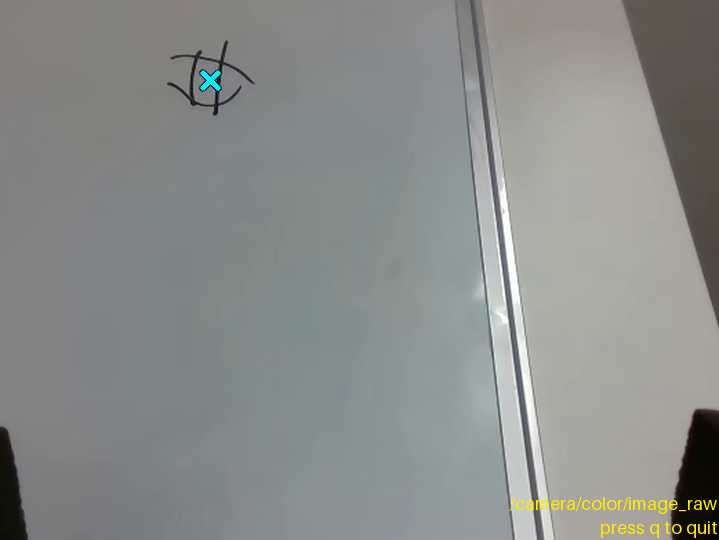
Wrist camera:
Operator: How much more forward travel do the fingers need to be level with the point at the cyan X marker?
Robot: Counting only the direction the gripper points, the point at the cyan X marker is ahead of the jaw tips by 17.3 inches.
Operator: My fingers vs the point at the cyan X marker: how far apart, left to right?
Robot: The lateral move that lines the hand up with the point at the cyan X marker is 2.6 inches left.
